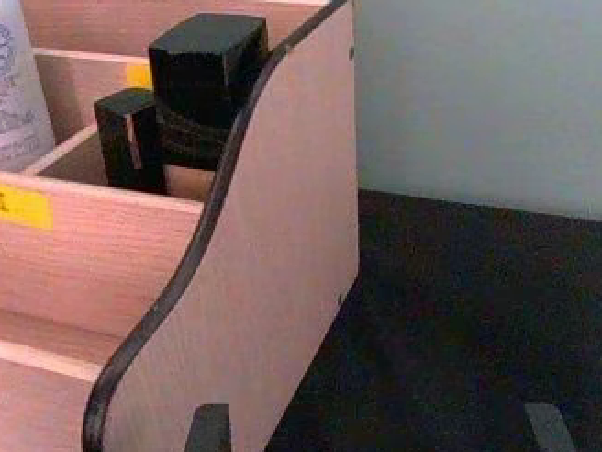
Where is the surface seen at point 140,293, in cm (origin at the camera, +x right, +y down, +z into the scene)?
(-5.3, 2.2, 24.4)

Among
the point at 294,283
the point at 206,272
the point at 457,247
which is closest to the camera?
the point at 206,272

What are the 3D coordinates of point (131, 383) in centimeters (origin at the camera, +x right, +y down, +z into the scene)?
(-4.0, 3.8, 17.7)

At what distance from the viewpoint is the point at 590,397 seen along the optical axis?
0.280m

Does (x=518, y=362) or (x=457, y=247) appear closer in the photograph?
(x=518, y=362)

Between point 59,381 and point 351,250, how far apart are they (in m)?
0.178

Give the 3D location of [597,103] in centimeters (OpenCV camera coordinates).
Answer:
(15.4, -6.4, 36.5)

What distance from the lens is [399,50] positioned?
1.277 feet

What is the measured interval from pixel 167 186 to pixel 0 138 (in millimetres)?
63

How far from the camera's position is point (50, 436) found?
202 millimetres

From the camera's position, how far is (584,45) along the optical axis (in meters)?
0.352

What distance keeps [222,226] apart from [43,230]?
7.2 cm

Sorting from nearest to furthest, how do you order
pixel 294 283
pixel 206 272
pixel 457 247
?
pixel 206 272, pixel 294 283, pixel 457 247

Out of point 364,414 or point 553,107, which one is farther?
point 553,107

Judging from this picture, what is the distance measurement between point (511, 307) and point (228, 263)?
0.163 metres

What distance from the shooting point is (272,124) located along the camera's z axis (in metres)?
0.232

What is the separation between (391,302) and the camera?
33.7 centimetres

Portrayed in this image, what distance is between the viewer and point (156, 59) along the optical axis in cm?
21.9

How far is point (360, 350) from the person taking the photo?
312 millimetres

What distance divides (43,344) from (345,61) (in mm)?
157

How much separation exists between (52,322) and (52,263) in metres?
0.030

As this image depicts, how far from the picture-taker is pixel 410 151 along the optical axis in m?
0.419

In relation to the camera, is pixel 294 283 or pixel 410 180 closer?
pixel 294 283
